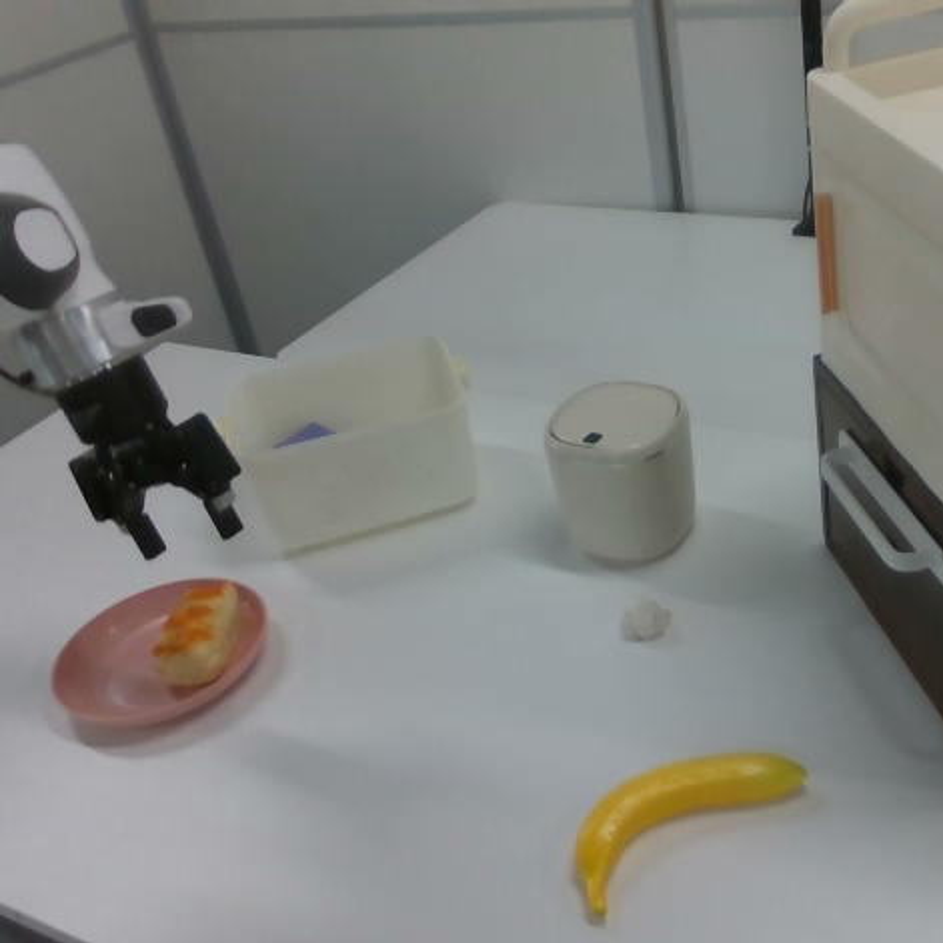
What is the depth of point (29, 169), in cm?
92.7
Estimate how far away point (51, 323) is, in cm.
93.7
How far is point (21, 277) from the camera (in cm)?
85.2
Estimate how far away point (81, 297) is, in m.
0.94
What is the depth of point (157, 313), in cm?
97.5
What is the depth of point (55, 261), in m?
0.88
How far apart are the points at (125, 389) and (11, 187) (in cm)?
17.0
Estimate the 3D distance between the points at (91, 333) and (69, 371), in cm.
3.4
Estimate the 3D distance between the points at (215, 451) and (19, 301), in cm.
19.2
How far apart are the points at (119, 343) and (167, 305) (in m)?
0.05
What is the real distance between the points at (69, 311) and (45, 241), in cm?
7.4
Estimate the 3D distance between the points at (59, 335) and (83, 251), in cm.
7.1
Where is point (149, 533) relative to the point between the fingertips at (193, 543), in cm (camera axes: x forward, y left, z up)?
1.5, 4.4, 0.8
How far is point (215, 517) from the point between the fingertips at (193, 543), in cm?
5.4
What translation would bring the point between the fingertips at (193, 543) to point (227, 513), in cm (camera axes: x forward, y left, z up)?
-3.5, -4.1, 2.7
